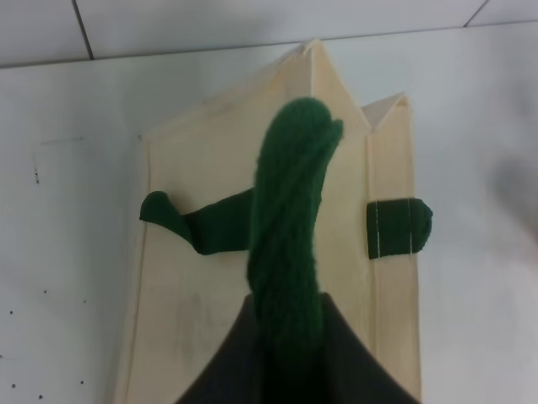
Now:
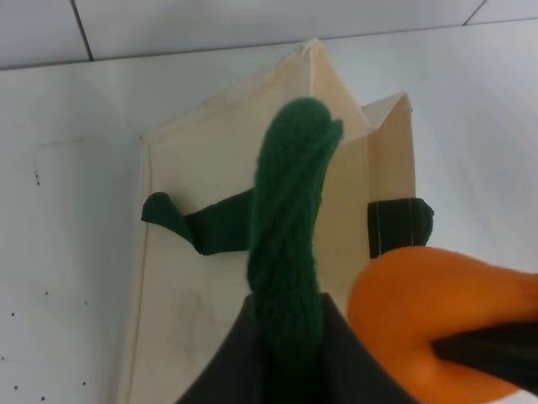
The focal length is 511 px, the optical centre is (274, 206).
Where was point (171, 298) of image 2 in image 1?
[169, 298]
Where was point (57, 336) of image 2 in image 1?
[55, 335]
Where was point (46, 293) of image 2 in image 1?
[45, 291]
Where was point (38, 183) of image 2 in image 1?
[37, 182]
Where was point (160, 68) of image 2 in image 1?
[160, 67]
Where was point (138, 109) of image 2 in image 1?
[138, 108]
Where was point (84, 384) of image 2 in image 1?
[81, 382]
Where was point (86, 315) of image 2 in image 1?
[85, 314]
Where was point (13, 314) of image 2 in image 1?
[11, 313]
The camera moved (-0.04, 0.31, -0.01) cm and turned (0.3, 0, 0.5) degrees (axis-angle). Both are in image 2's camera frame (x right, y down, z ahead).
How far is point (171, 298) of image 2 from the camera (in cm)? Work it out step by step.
Match in image 1: (169, 298)
Lens distortion: small
With the camera's turn undone = (169, 298) rotated by (-0.3, 0, -0.5) degrees = (170, 302)
Parallax in y = 302 - 298 = 4 px, too small to triangulate
Depth by eye ≈ 43.6 cm
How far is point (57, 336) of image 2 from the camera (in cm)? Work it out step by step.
Match in image 1: (55, 335)
Lens distortion: small
With the camera's turn undone = (55, 335) rotated by (-0.3, 0, -0.5) degrees = (56, 340)
Parallax in y = 340 - 336 = 4 px, too small to triangulate
Depth by eye ≈ 44.5 cm
